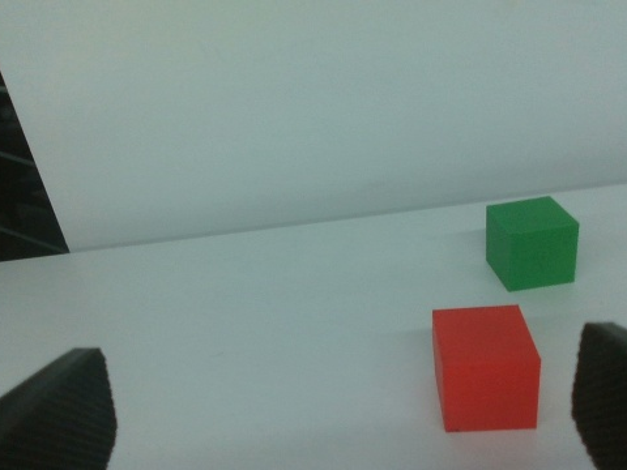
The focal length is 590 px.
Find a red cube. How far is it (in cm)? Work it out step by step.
Pixel: (486, 368)
Opposite edges: (483, 307), (491, 430)
Size in the image = sqrt((491 - 483)^2 + (430 - 307)^2) = 123 px
Real size: about 6.7 cm
Depth = focal length * real size / size in the image = 590 * 6.7 / 123 = 32.1 cm
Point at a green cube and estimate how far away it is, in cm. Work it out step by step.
Pixel: (532, 242)
Opposite edges: (486, 250), (578, 237)
Size in the image = sqrt((578 - 486)^2 + (250 - 237)^2) = 93 px
Real size: about 7.0 cm
Depth = focal length * real size / size in the image = 590 * 7.0 / 93 = 44.4 cm
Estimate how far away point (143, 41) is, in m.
0.539
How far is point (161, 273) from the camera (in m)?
0.528
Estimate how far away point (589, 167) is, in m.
0.612
